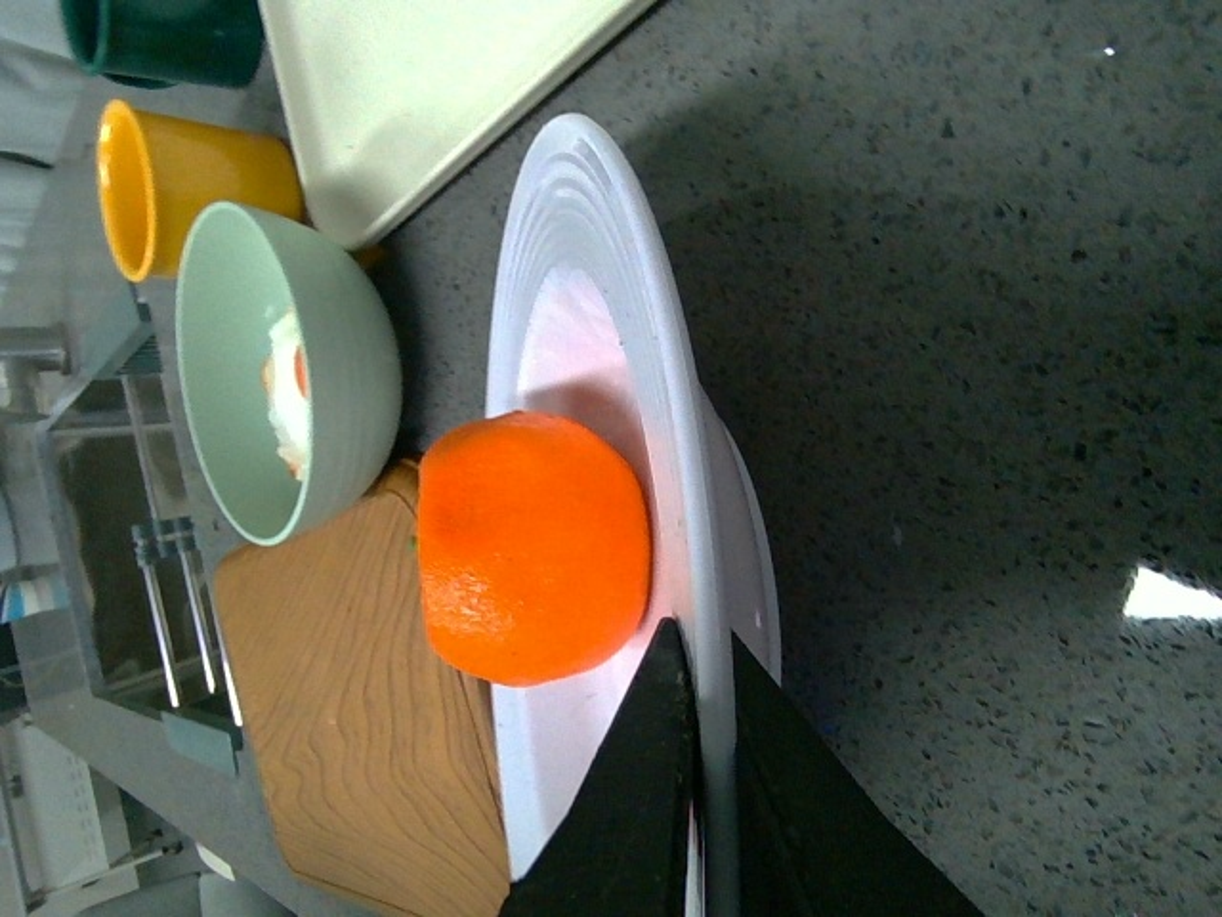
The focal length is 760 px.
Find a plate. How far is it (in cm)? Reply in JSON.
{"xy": [592, 348], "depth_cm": 18.0}
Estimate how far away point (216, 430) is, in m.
0.354
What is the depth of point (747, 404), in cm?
19.9
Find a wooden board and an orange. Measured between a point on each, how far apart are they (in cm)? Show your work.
Wooden board: at (371, 736), depth ≈ 37.8 cm
Orange: at (531, 526), depth ≈ 15.3 cm
Offset in the image plane ≈ 16.1 cm
Depth offset = 37.8 - 15.3 = 22.5 cm
Distance = sqrt(offset in the image plane^2 + depth offset^2) = sqrt(16.1^2 + 22.5^2) = 27.7 cm
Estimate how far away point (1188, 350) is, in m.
0.129
